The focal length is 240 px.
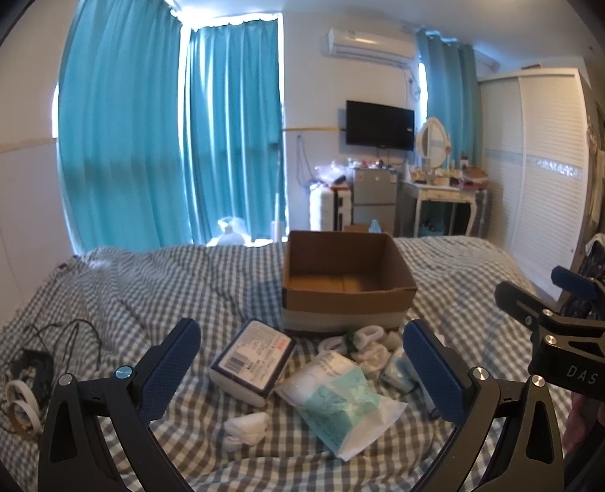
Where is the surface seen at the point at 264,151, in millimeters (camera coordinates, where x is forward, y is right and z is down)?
(2154, -355, -886)

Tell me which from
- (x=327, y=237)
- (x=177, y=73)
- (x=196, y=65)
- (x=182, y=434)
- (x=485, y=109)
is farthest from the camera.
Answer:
(x=485, y=109)

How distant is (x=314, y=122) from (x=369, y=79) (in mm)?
722

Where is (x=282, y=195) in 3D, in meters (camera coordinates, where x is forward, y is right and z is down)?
(2.302, -0.194, -0.483)

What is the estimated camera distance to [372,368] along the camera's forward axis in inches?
12.30

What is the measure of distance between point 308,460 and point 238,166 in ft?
7.50

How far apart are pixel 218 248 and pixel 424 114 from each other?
2.35 m

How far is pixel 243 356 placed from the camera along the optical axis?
290mm

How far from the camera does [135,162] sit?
1.15m

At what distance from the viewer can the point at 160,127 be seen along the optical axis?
4.664 ft

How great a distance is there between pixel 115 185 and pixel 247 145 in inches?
53.11

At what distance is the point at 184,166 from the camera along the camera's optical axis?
199.9cm

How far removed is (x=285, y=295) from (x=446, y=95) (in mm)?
2751

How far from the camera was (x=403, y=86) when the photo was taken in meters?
1.90

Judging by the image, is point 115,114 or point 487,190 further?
point 487,190

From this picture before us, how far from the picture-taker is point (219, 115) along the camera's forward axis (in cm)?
195.1

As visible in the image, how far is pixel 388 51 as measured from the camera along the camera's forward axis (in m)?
1.64

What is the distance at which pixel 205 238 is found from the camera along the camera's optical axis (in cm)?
233.5

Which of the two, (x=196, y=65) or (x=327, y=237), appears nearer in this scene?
(x=327, y=237)

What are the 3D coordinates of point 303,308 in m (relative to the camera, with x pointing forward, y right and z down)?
(0.357, 0.001, 0.093)

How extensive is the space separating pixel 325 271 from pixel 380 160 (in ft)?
5.74

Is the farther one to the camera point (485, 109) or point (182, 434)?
point (485, 109)

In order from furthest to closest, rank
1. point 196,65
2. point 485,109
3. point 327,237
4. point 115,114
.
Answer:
point 485,109, point 196,65, point 115,114, point 327,237
